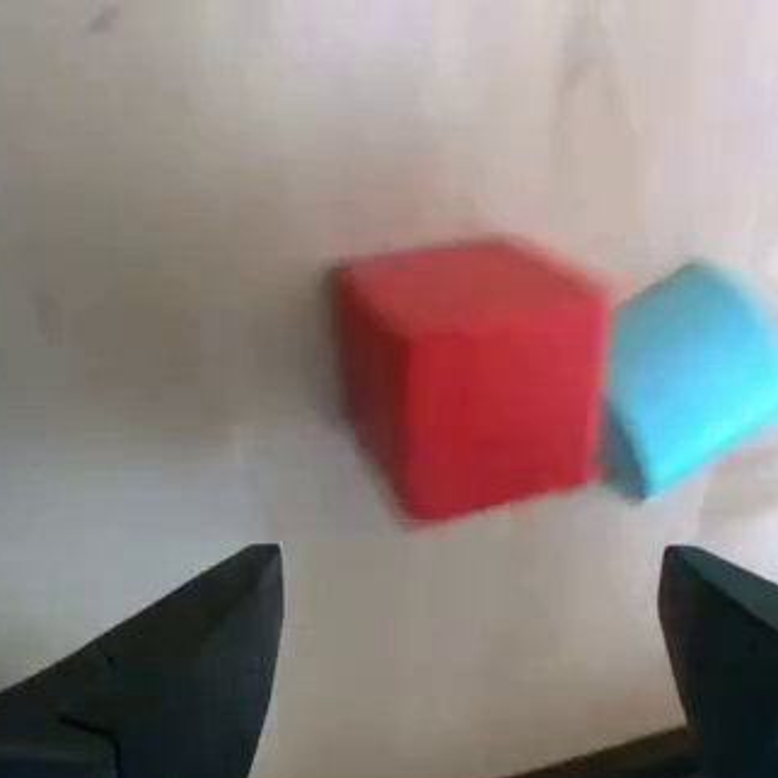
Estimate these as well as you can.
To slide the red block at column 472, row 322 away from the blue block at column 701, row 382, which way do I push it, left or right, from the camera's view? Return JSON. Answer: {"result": "left"}
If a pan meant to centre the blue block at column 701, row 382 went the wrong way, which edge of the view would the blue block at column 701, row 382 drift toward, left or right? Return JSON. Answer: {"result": "right"}
